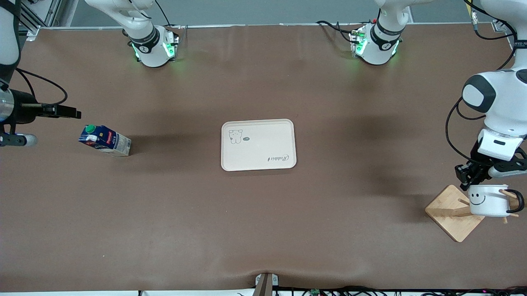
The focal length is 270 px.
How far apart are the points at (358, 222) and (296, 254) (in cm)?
26.2
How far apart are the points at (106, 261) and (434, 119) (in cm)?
142.0
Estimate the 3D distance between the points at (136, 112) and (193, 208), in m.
0.516
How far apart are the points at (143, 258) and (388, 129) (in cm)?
108.9
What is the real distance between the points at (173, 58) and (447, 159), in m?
1.287
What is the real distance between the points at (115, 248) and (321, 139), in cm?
89.9
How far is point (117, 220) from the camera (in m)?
1.041
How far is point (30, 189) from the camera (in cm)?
108.9
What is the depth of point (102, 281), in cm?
96.6
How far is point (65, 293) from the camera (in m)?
0.961
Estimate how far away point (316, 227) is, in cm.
101.2
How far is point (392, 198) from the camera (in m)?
1.046
